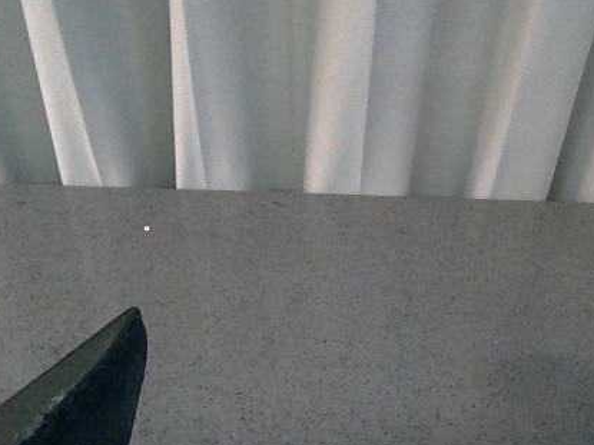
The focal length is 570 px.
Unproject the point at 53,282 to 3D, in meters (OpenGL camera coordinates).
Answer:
(-0.219, -0.054, -0.526)

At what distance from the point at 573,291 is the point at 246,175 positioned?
364 mm

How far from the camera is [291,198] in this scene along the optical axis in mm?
657

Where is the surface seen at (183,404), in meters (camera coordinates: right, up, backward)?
(-0.080, -0.129, -0.413)

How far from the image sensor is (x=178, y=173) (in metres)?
0.661

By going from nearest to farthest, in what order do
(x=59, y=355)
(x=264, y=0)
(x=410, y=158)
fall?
1. (x=59, y=355)
2. (x=264, y=0)
3. (x=410, y=158)

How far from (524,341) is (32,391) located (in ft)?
1.486

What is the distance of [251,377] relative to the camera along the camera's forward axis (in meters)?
0.434

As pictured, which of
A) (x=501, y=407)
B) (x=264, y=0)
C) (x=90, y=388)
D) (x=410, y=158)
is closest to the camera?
(x=90, y=388)

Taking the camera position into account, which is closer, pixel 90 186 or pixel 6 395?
pixel 6 395

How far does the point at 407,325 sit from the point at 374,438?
0.117 metres

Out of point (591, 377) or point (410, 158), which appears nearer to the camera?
point (591, 377)

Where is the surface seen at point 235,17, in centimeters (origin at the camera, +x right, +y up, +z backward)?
(-5.9, 19.9, -55.3)

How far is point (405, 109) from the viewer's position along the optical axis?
1.949 ft

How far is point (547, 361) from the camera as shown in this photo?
0.445 metres

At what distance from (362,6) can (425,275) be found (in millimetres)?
258

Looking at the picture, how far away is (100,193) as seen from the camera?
2.162 ft

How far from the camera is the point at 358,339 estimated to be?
467 mm

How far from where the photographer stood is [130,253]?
56.5cm

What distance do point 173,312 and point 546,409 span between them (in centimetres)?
30.4

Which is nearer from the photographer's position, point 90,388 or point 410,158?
point 90,388

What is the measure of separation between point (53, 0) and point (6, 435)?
550 mm

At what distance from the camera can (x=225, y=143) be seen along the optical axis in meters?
0.627
